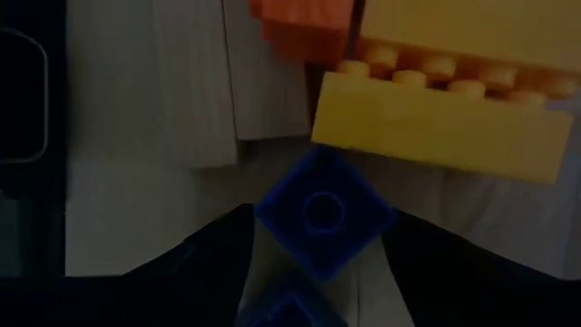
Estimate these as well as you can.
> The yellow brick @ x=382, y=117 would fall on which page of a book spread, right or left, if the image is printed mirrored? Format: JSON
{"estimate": "left"}
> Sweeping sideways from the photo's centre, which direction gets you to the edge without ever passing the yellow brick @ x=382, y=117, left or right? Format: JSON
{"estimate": "left"}
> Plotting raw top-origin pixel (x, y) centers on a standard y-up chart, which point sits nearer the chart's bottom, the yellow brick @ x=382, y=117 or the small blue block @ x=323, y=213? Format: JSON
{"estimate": "the yellow brick"}
